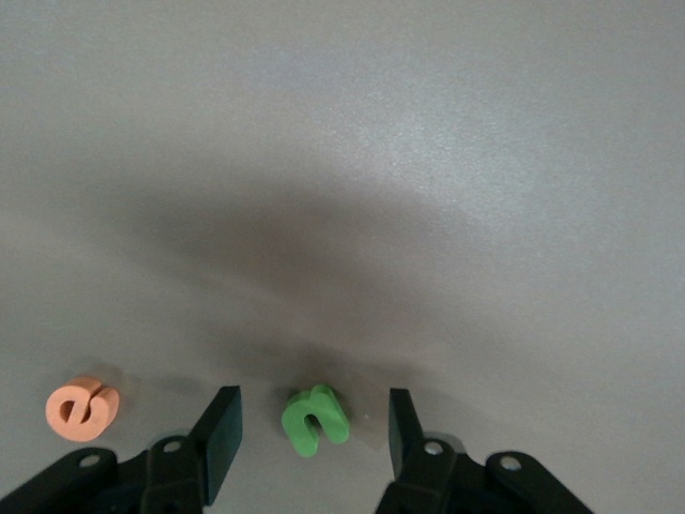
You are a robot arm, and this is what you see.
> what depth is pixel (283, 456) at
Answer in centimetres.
Somewhere near 17.9cm.
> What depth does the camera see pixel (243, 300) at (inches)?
About 6.6in from the camera.
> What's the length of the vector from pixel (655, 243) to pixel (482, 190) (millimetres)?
Best guess: 72mm.
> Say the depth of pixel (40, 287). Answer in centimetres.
Close to 16.8cm.
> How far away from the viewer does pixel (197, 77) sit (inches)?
That's 6.0in.
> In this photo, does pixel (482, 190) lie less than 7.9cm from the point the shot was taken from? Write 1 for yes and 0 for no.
0
